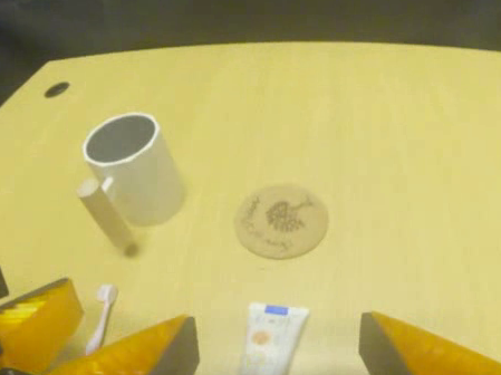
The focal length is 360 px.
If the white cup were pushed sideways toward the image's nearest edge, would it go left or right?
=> Left
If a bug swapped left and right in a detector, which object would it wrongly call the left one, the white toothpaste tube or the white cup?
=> The white toothpaste tube
